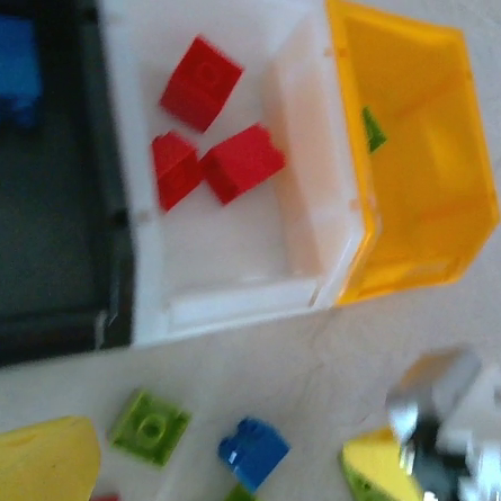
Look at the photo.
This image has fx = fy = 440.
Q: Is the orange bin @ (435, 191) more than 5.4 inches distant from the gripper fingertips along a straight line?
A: Yes.
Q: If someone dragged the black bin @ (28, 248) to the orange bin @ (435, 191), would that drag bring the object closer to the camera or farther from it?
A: Farther.
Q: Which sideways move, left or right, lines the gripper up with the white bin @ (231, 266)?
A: Left.
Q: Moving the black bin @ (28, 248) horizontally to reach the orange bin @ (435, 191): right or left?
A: Right.
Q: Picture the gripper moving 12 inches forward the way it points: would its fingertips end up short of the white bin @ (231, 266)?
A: No.
